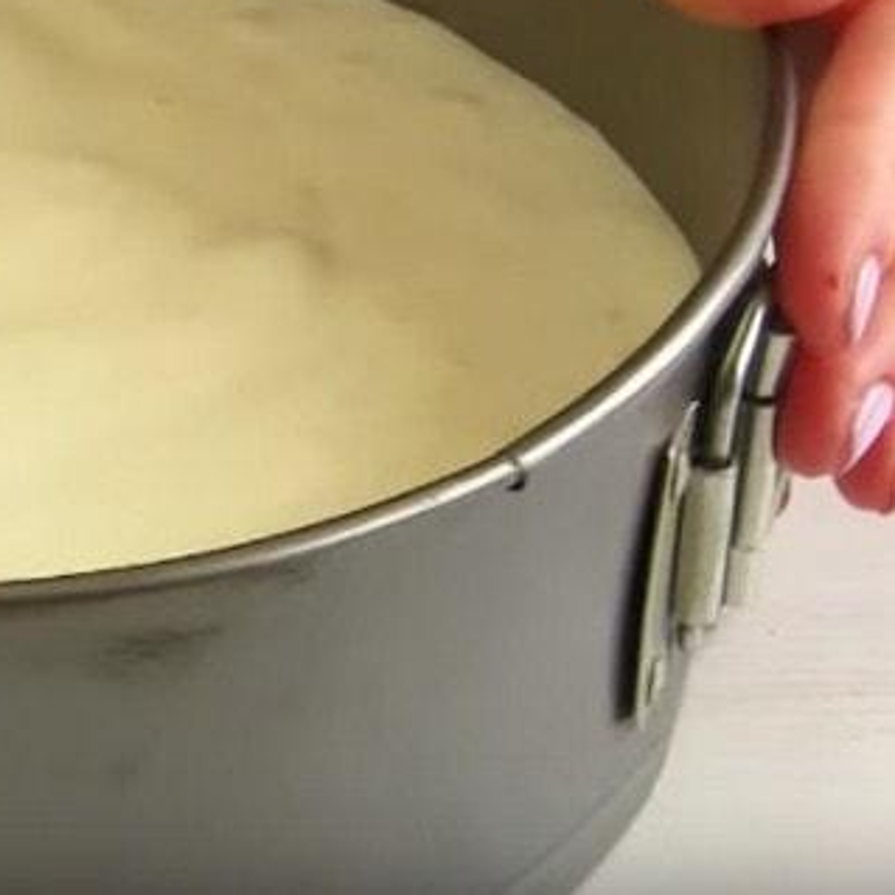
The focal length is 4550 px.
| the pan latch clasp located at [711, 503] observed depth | 48.6 centimeters |
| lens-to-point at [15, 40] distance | 62.5 centimeters |
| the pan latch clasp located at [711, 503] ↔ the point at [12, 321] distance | 10.3 centimeters |
